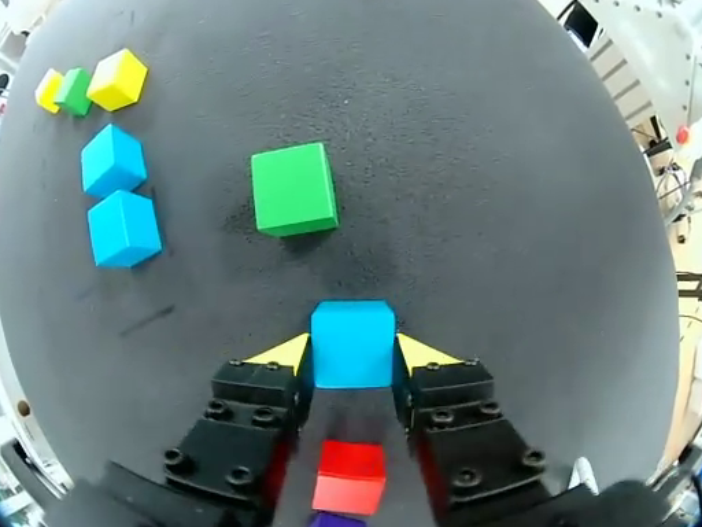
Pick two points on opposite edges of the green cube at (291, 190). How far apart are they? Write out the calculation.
Real span ≈ 3.1 cm
Endpoints: (252, 197), (333, 184)
Span in pixels = √((333 − 252)² + (197 − 184)²) = 82 px
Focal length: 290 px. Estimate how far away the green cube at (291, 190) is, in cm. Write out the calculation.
Distance from the camera = focal length × real span ÷ span in pixels = 290 × 3.1 ÷ 82 = 11.0 cm
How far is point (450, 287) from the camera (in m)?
0.130
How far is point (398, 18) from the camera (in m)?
0.149
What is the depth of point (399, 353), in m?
0.095
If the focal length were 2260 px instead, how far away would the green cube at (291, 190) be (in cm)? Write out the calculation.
Distance from the camera = focal length × real span ÷ span in pixels = 2260 × 3.1 ÷ 82 = 85.4 cm
